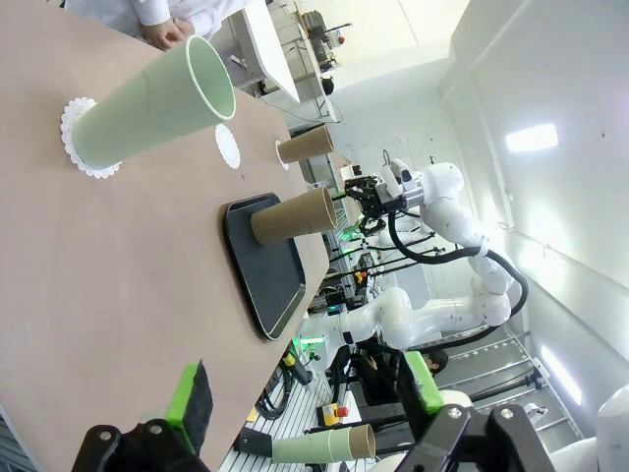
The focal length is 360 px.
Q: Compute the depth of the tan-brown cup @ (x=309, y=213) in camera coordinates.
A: 64.8 cm from the camera.
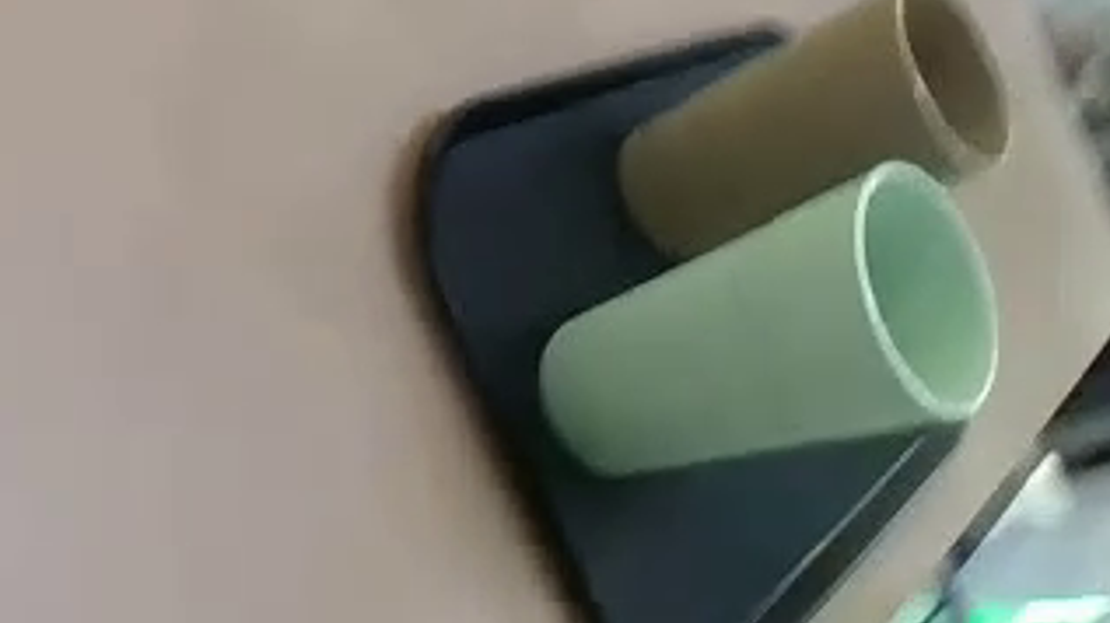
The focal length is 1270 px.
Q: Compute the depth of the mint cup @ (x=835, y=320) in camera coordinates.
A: 38.2 cm from the camera.
